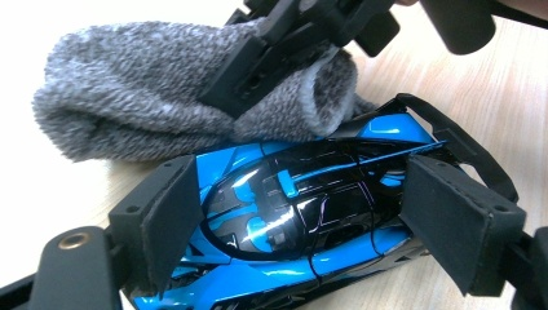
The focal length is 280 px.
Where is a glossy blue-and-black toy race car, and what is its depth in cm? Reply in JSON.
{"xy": [301, 230], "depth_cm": 9.8}
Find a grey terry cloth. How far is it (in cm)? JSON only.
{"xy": [119, 110], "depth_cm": 10.8}
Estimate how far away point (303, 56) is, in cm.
11.1
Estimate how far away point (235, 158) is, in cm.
12.1
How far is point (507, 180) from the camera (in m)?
0.097
